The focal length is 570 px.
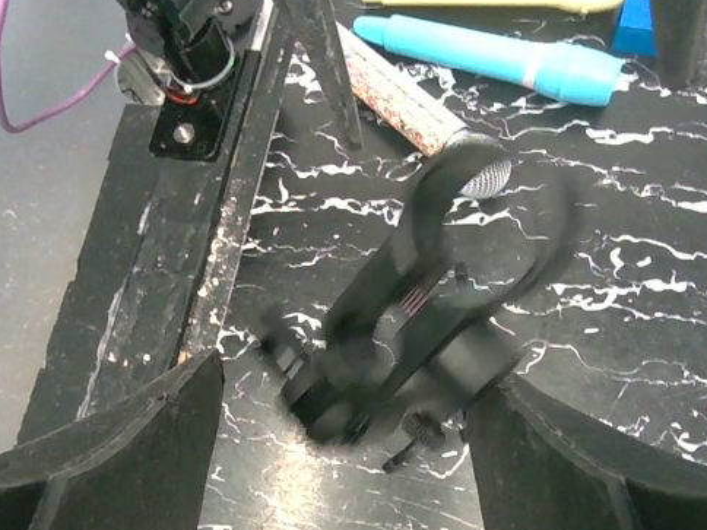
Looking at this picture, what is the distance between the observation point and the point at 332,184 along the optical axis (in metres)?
0.508

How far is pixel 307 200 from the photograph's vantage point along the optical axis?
507 mm

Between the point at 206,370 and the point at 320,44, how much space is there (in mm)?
80

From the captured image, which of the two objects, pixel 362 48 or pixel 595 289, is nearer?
pixel 595 289

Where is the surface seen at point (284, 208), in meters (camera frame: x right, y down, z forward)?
(-0.061, -0.050, 0.508)

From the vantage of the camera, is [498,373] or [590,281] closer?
[498,373]

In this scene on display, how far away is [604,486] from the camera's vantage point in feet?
0.220

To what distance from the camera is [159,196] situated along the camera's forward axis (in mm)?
533

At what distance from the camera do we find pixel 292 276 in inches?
19.03

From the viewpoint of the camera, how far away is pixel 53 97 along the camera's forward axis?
59.8 cm

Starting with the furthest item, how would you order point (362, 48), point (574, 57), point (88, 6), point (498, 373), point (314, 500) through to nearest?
point (88, 6)
point (362, 48)
point (574, 57)
point (314, 500)
point (498, 373)

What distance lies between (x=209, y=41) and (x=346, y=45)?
122 millimetres

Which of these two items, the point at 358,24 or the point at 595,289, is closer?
the point at 595,289

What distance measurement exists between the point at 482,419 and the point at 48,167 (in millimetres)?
566

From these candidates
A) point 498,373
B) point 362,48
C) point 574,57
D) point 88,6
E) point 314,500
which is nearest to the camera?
point 498,373

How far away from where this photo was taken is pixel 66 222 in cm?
54.0

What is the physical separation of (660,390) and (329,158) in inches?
12.79

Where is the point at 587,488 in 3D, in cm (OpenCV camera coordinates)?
(3.0, 2.8, 7.2)

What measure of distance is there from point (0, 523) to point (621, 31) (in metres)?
0.546

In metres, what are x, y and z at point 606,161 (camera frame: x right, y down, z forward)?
(0.208, -0.085, 0.475)

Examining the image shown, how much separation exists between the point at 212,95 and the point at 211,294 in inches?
7.77

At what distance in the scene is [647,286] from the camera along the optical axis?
17.10 inches

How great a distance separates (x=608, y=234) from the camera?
453 mm
